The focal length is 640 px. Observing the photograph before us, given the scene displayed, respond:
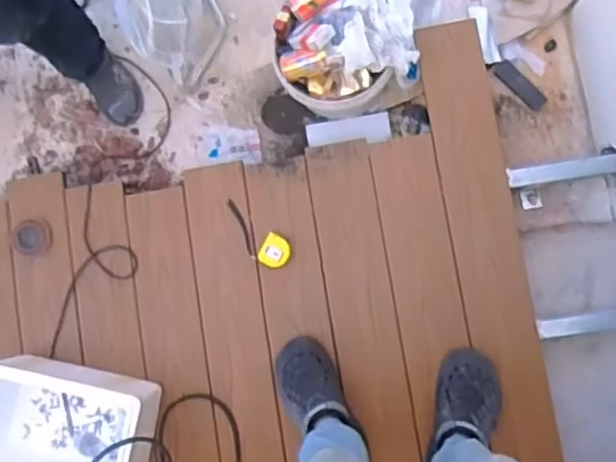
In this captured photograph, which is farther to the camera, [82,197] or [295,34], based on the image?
[82,197]

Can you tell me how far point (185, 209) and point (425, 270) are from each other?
0.541 m

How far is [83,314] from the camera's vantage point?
1.446 m

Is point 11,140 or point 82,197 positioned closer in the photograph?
point 82,197

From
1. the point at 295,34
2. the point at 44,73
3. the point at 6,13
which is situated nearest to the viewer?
the point at 6,13

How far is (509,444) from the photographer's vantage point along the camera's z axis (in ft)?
4.330

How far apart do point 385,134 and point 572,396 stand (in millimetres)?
710

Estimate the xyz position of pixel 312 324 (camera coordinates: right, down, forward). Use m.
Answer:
(0.010, 0.200, 1.394)

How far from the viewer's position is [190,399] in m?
1.406

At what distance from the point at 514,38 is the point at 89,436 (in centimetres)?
129.4

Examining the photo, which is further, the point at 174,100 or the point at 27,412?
the point at 174,100

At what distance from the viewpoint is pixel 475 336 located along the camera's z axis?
135.4 cm

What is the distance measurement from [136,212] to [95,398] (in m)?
0.415

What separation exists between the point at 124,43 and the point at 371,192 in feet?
2.466

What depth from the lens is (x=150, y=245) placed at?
56.33 inches

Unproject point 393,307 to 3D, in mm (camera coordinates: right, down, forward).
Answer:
(182, 162, 1378)

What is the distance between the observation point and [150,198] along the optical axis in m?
1.430

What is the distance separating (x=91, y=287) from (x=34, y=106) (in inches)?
20.35

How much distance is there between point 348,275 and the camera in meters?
1.387

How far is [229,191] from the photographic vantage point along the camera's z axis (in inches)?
55.68

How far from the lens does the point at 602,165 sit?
129.9cm

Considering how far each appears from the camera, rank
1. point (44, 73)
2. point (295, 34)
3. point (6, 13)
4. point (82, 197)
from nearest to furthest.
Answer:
1. point (6, 13)
2. point (295, 34)
3. point (82, 197)
4. point (44, 73)

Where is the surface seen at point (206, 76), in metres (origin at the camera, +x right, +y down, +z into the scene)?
(-0.248, -0.379, 1.547)
